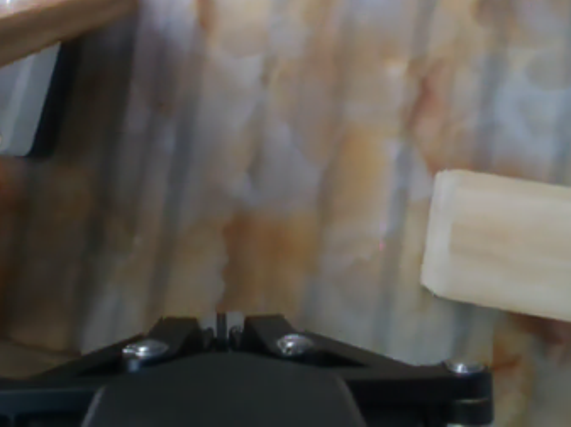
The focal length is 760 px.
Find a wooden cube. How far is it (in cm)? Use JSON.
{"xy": [510, 224], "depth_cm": 34.4}
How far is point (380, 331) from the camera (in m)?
0.399
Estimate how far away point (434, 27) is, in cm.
41.2
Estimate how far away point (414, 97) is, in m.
0.409
